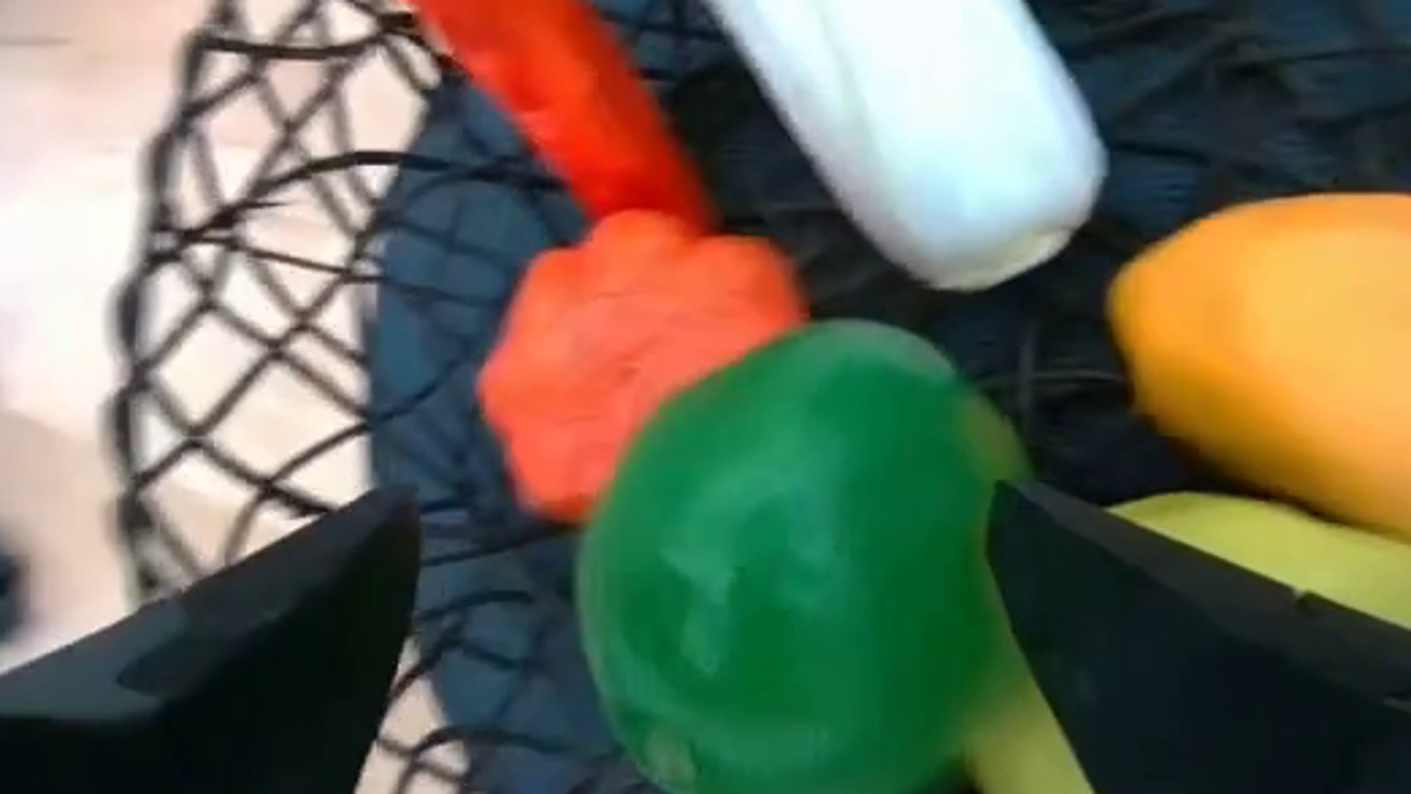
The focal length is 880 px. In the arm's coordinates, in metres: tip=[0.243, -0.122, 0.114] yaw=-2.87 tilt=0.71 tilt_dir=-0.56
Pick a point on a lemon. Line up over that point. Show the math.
Lemon: at (1306, 334)
Going straight down, the gripper lands at: (726, 512)
Offset right in the picture: about 0.073 m
Offset up in the picture: about 0.026 m
Picture right, in the arm's axes = (cos(yaw), sin(yaw)) = (cos(-2.87), sin(-2.87)) = (-0.963, -0.268)
Picture up, in the arm's axes = (-sin(yaw), cos(yaw)) = (0.268, -0.963)
Move = offset right * picture right + offset up * picture up = 0.073 * (-0.963, -0.268) + 0.026 * (0.268, -0.963) = (-0.063, -0.045) m
Goal = tip + move = (0.243, -0.122) + (-0.063, -0.045) = (0.180, -0.167) m
Length of the move = sqrt((-0.063)^2 + (-0.045)^2) = 0.077 m
Lined up already (within 0.02 m)? 0.077 >= 0.02, so no
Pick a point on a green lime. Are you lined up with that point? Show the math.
Green lime: at (792, 562)
Going straight down, the gripper lands at: (726, 512)
Offset right in the picture: about 0.009 m
Offset up in the picture: about -0.007 m
Picture right, in the arm's axes = (cos(yaw), sin(yaw)) = (cos(-2.87), sin(-2.87)) = (-0.963, -0.268)
Picture up, in the arm's axes = (-sin(yaw), cos(yaw)) = (0.268, -0.963)
Move = offset right * picture right + offset up * picture up = 0.009 * (-0.963, -0.268) + (-0.007) * (0.268, -0.963) = (-0.011, 0.004) m
Goal = tip + move = (0.243, -0.122) + (-0.011, 0.004) = (0.232, -0.118) m
Length of the move = sqrt((-0.011)^2 + 0.004^2) = 0.012 m
Lined up (within 0.02 m)? 0.012 < 0.02, so yes
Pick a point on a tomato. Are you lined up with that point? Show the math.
Tomato: at (616, 345)
Going straight down, the gripper lands at: (726, 512)
Offset right in the picture: about -0.043 m
Offset up in the picture: about 0.033 m
Picture right, in the arm's axes = (cos(yaw), sin(yaw)) = (cos(-2.87), sin(-2.87)) = (-0.963, -0.268)
Picture up, in the arm's axes = (-sin(yaw), cos(yaw)) = (0.268, -0.963)
Move = offset right * picture right + offset up * picture up = -0.043 * (-0.963, -0.268) + 0.033 * (0.268, -0.963) = (0.050, -0.020) m
Goal = tip + move = (0.243, -0.122) + (0.050, -0.020) = (0.293, -0.142) m
Length of the move = sqrt(0.050^2 + (-0.020)^2) = 0.054 m
Lined up (within 0.02 m)? 0.054 >= 0.02, so no
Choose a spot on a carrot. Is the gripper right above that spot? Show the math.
Carrot: at (521, 20)
Going straight down, the gripper lands at: (726, 512)
Offset right in the picture: about -0.056 m
Offset up in the picture: about 0.099 m
Picture right, in the arm's axes = (cos(yaw), sin(yaw)) = (cos(-2.87), sin(-2.87)) = (-0.963, -0.268)
Picture up, in the arm's axes = (-sin(yaw), cos(yaw)) = (0.268, -0.963)
Move = offset right * picture right + offset up * picture up = -0.056 * (-0.963, -0.268) + 0.099 * (0.268, -0.963) = (0.080, -0.080) m
Goal = tip + move = (0.243, -0.122) + (0.080, -0.080) = (0.323, -0.202) m
Length of the move = sqrt(0.080^2 + (-0.080)^2) = 0.113 m
Lined up (within 0.02 m)? 0.113 >= 0.02, so no
